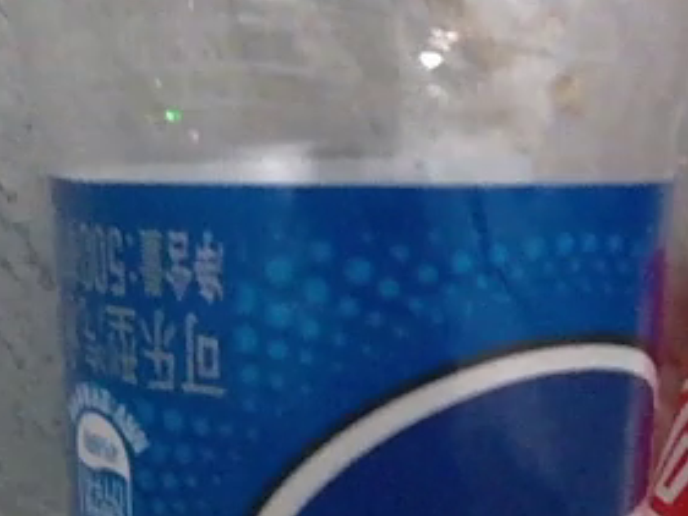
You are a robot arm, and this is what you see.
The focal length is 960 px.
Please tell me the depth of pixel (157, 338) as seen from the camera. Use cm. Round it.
7 cm from the camera.

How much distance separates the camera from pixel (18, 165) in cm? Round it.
It's 11 cm away.

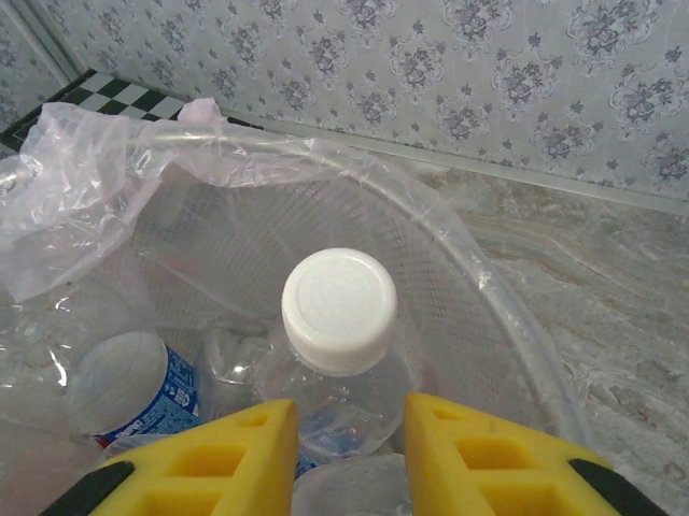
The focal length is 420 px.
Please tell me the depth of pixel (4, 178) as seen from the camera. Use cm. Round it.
16 cm from the camera.

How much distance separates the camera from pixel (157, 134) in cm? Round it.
It's 15 cm away.

